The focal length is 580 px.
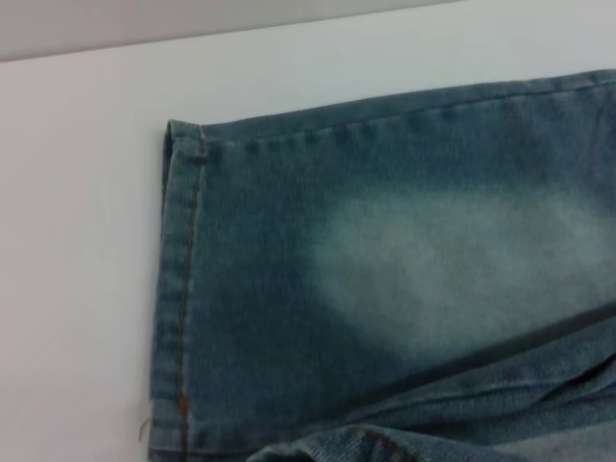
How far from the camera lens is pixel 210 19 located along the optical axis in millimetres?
382

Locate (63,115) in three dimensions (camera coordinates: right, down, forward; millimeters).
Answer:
(-142, -71, 351)

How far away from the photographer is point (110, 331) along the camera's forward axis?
0.291 metres

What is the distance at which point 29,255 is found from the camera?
0.307 meters

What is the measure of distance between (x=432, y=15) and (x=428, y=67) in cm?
4.8

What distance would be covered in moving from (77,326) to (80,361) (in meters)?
0.018

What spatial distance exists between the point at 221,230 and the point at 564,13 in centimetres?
28.8

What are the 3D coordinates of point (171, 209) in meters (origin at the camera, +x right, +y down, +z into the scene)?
(-0.073, -0.014, 0.329)

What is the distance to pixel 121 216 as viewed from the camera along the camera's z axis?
1.054 feet

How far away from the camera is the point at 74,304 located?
29.6 centimetres

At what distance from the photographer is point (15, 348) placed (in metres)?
0.285

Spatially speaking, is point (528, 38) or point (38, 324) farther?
point (528, 38)

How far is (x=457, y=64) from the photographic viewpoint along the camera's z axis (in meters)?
0.390

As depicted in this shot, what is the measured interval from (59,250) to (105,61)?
13.4cm

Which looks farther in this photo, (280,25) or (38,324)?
(280,25)

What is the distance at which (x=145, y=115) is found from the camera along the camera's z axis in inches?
14.00

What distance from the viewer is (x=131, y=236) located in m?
0.316

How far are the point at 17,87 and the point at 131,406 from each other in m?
0.211

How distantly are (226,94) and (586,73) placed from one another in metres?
0.240

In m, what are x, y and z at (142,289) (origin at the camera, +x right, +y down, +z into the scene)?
(-0.081, 0.028, 0.301)
